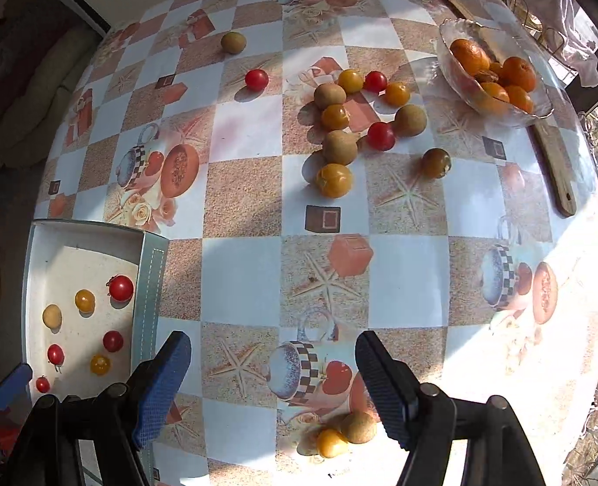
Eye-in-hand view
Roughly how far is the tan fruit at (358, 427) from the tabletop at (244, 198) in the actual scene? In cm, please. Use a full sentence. The distance from the tan fruit at (358, 427) to the tabletop at (244, 198) is 18.8 centimetres.
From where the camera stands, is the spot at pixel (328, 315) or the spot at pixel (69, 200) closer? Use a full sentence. Comparing how far the spot at pixel (328, 315) and the spot at pixel (69, 200) are from the camera, the nearer is the spot at pixel (328, 315).
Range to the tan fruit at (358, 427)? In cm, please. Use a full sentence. Seen from the camera, the tan fruit at (358, 427) lies at a depth of 14.8 centimetres.
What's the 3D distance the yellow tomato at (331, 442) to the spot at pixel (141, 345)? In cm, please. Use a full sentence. The spot at pixel (141, 345) lies at a distance from the yellow tomato at (331, 442) of about 16.2 centimetres.
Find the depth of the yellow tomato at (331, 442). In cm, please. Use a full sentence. The yellow tomato at (331, 442) sits 14.9 centimetres from the camera.
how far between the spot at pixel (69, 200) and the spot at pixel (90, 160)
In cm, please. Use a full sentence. A straight line from the spot at pixel (69, 200) to the spot at pixel (90, 160) would be 5.6 centimetres long.
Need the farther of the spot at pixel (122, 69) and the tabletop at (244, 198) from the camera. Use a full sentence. Of the spot at pixel (122, 69) and the tabletop at (244, 198), the camera is farther from the spot at pixel (122, 69).
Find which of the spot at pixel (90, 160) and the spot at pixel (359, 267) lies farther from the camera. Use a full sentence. In this photo, of the spot at pixel (90, 160) and the spot at pixel (359, 267), the more distant one is the spot at pixel (90, 160).
